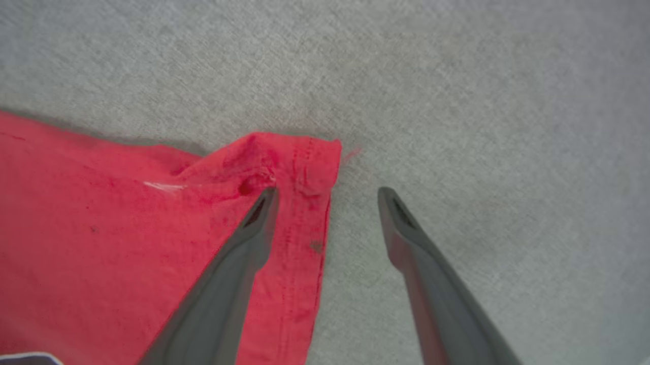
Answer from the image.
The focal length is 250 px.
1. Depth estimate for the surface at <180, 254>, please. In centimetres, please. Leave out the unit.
13.0
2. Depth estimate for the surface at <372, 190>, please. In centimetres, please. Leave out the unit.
12.8
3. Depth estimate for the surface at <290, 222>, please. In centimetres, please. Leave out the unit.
12.9
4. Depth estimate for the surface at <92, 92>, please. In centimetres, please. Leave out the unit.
10.7
